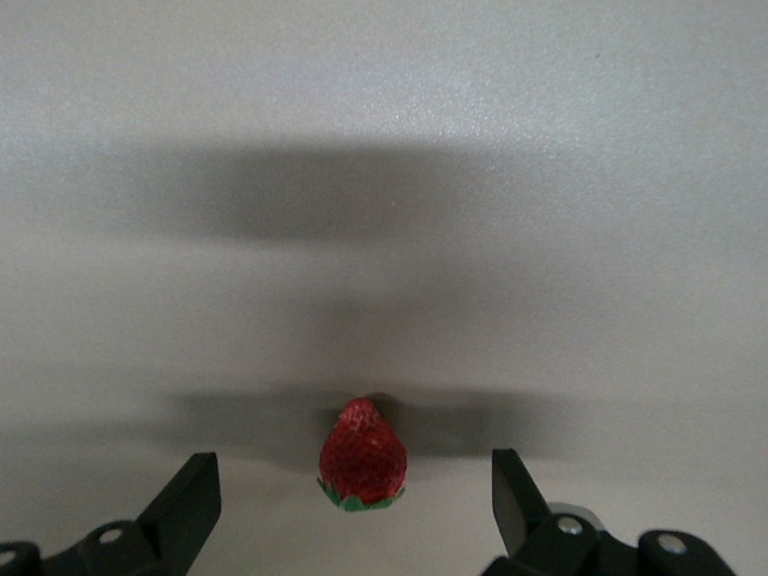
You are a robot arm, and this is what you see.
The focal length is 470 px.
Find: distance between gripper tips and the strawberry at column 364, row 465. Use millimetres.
7
